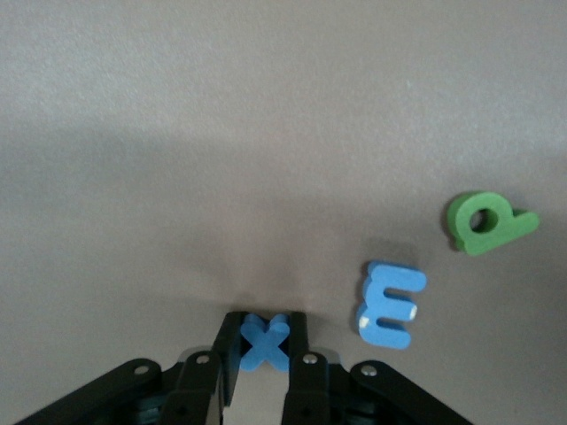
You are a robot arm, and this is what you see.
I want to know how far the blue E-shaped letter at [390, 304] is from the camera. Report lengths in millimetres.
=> Approx. 146mm
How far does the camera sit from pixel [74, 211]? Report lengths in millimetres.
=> Approx. 149mm
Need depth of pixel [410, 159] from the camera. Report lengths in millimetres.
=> Approx. 143mm
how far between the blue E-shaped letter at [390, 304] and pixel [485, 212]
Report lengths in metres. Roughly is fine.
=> Approx. 0.06m
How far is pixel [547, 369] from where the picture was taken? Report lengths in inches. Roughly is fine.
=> Approx. 6in
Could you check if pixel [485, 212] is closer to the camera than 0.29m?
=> Yep
